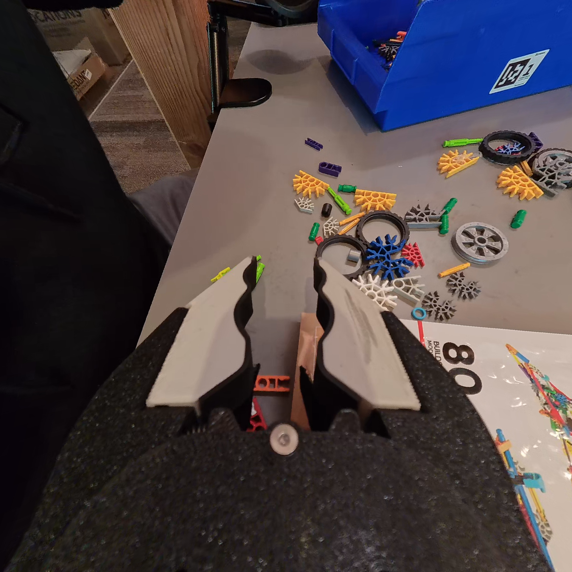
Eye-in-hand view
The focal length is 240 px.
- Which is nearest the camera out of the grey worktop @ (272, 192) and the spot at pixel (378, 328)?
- The spot at pixel (378, 328).
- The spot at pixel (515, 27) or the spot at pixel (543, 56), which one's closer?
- The spot at pixel (515, 27).
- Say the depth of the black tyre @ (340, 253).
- 0.210 m.
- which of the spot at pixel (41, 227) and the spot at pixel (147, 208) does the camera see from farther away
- The spot at pixel (147, 208).
